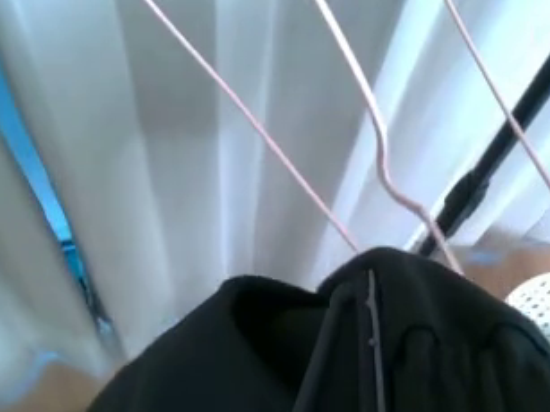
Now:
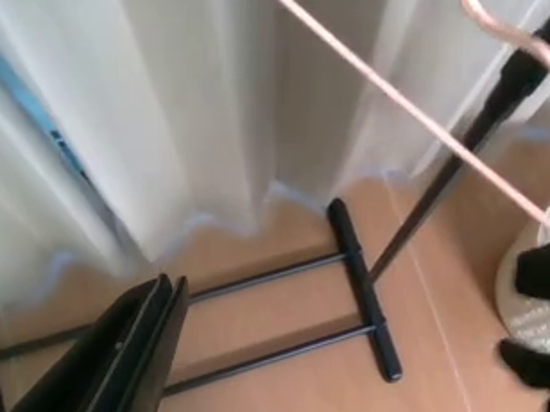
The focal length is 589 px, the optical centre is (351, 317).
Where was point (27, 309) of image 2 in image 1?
[5, 405]
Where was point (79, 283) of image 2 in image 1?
[59, 383]
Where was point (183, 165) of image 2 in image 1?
[170, 274]
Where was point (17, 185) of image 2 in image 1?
[22, 285]
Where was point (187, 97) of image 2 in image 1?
[183, 215]
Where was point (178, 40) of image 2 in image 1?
[183, 169]
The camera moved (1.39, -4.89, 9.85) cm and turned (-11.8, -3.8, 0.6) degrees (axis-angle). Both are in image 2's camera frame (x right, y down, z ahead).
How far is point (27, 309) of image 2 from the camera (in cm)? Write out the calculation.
Match in image 1: (5, 405)
Lens distortion: small
With the camera's turn undone = (5, 405) rotated by (11.8, 3.8, -0.6) degrees = (59, 285)
Disparity in x = 59 − 27 = 32 px
Pixels from centre = 59 − 351 = -292 px
Depth = (focal length × move right − pixels from centre × move ahead) ÷ disparity = (589 × 1.39 − (-292) × 9.85) ÷ 32 = (818.71 − (-2876.2)) ÷ 32 = 3694.91 ÷ 32 = 115.5 cm
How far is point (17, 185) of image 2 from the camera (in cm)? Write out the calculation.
Match in image 1: (22, 285)
Lens distortion: small
With the camera's turn undone = (22, 285) rotated by (11.8, 3.8, -0.6) degrees = (61, 167)
Disparity in x = 61 − 17 = 44 px
Pixels from centre = 61 − 351 = -290 px
Depth = (focal length × move right − pixels from centre × move ahead) ÷ disparity = (589 × 1.39 − (-290) × 9.85) ÷ 44 = (818.71 − (-2856.5)) ÷ 44 = 3675.21 ÷ 44 = 83.5 cm
